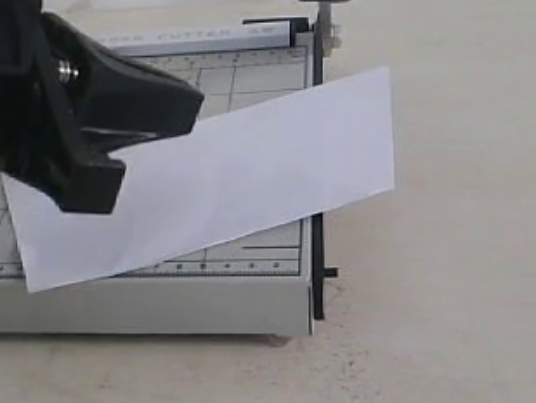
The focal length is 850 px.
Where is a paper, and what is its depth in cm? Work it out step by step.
Location: (304, 153)
Endpoints: (17, 239), (393, 128)
Span in the image = √((393 − 17)² + (239 − 128)²) = 392 px
Physical span ≈ 18.3 cm
Depth = focal length × physical span ÷ span in the image = 850 × 18.3 ÷ 392 = 39.7 cm
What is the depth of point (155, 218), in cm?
38.4
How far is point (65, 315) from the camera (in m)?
0.37
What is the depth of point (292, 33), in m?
0.50
